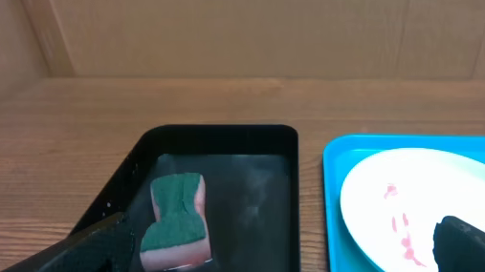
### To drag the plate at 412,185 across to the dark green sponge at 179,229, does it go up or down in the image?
Down.

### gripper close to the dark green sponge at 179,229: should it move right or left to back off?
Right.

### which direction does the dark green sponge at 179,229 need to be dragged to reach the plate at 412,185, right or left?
Right.

